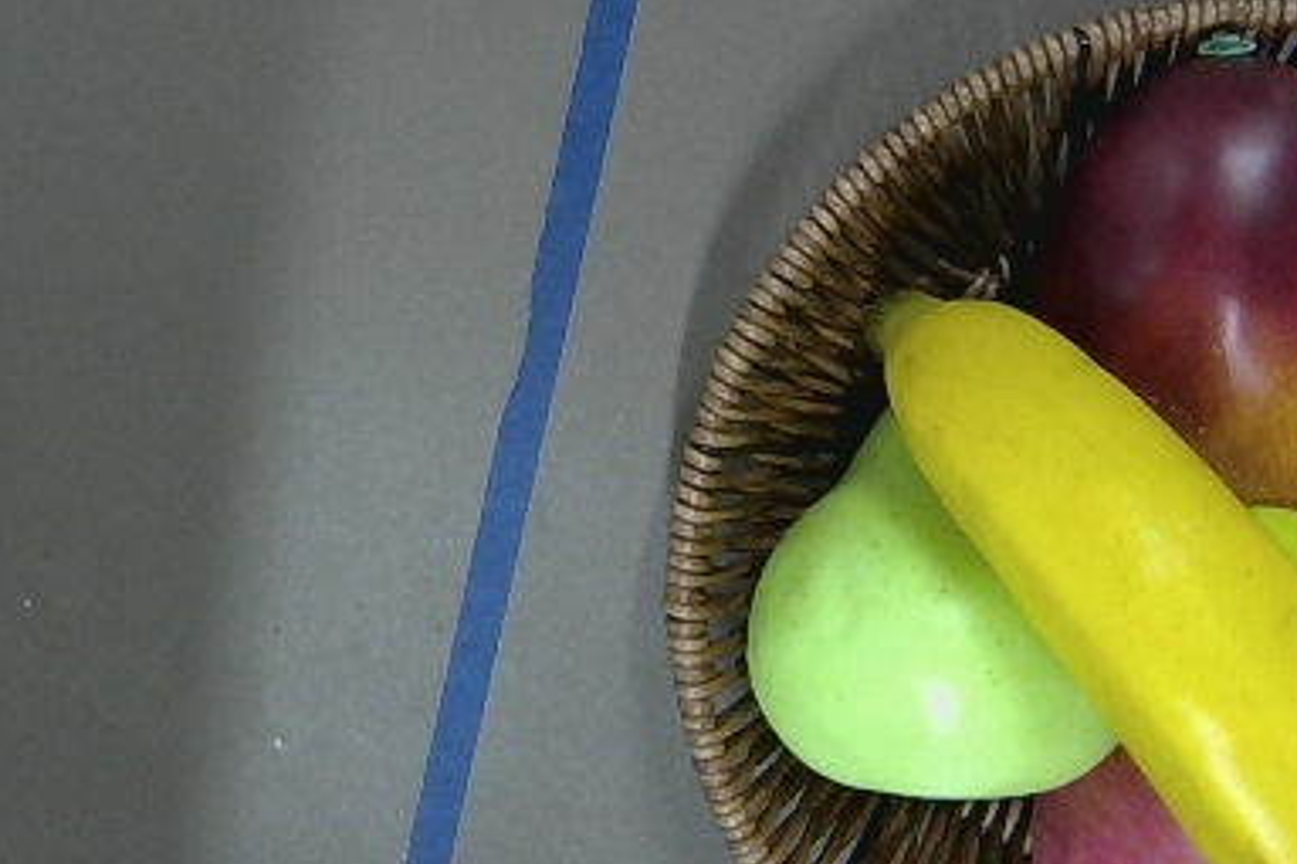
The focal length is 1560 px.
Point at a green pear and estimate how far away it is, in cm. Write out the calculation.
Pixel: (905, 679)
Edge pixels: (797, 522), (988, 794)
Span in the image = √((988 − 797)² + (794 − 522)²) = 332 px
Physical span ≈ 5.9 cm
Depth = focal length × physical span / span in the image = 1560 × 5.9 / 332 = 27.7 cm
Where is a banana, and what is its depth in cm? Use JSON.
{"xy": [1230, 679], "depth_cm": 23.4}
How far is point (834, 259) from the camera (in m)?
0.314
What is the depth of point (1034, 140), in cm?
32.1
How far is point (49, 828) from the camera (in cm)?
35.2
